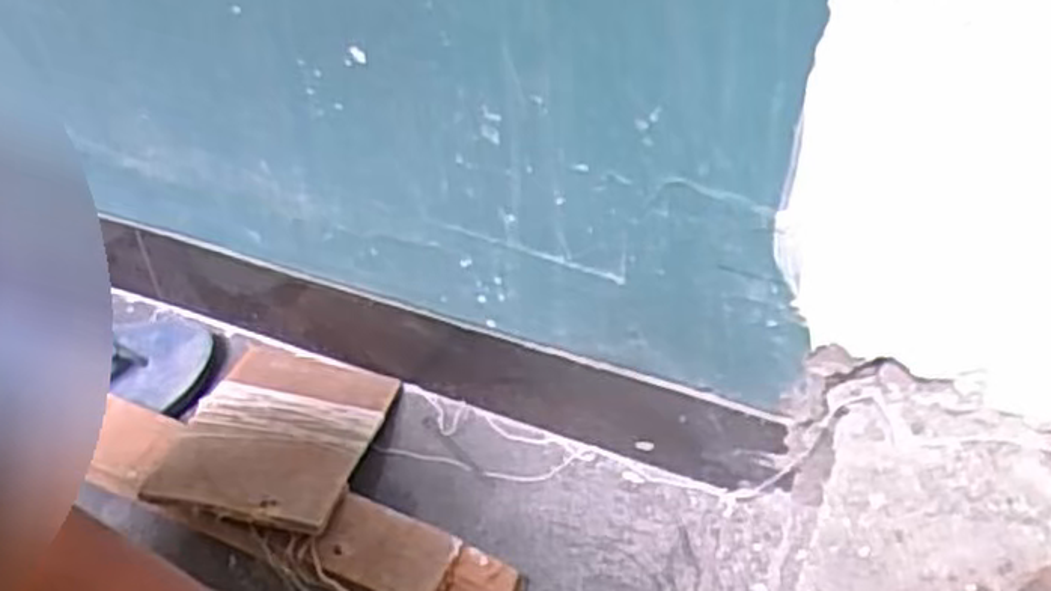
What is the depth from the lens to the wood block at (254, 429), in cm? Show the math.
Edge pixels: (140, 495), (398, 383)
Real size across the line of sight ≈ 19.6 cm
Apparent size = √((398 - 140)² + (495 - 383)²) = 281 px
Focal length ≈ 1020 px
Distance = focal length × real size / apparent size = 1020 × 19.6 / 281 = 71.1 cm
